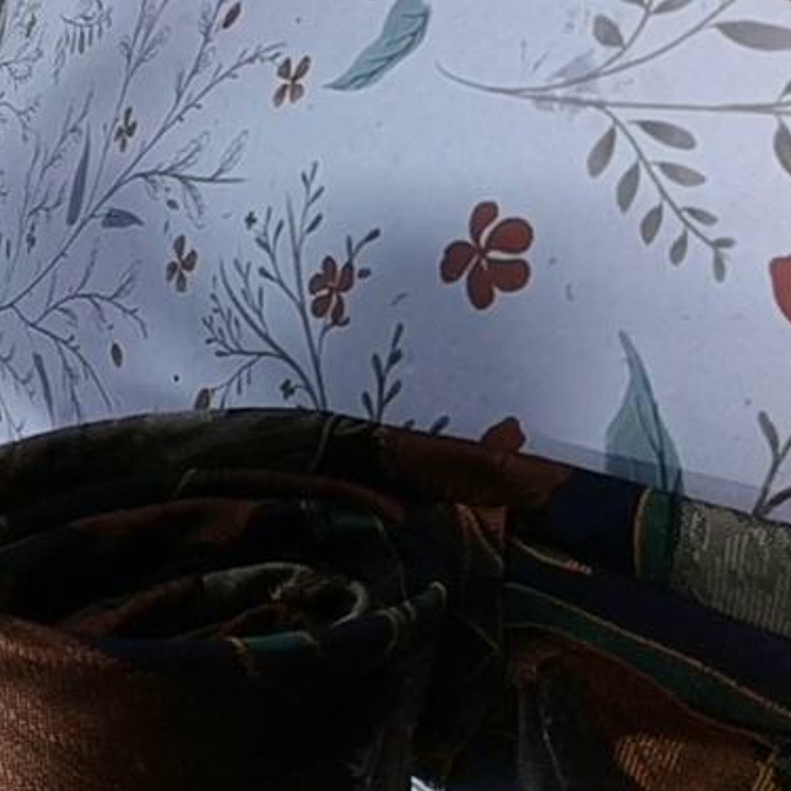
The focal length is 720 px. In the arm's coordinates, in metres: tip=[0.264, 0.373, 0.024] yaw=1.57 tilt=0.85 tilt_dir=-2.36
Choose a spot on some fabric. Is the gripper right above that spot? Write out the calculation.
Fabric: at (209, 686)
Spot straight below the gripper: (464, 701)
Error right in the image ≈ 0.005 m (measured parallel to the ground, though from here the point appears left of the landing spot)
Error up in the image ≈ 0.016 m
Image right, in the arm's axes = (cos(yaw), sin(yaw)) = (cos(1.57), sin(1.57)) = (0.001, 1.000)
Image up, in the arm's axes = (-sin(yaw), cos(yaw)) = (-1.000, 0.001)
Move = error right × image right + error up × image up = 0.005 × (0.001, 1.000) + 0.016 × (-1.000, 0.001) = (-0.016, 0.005) m
Goal = tip + move = (0.264, 0.373) + (-0.016, 0.005) = (0.248, 0.378) m
Length of the move = √((-0.016)² + 0.005²) = 0.017 m
Lined up (within 0.02 m)? 0.017 < 0.02, so yes
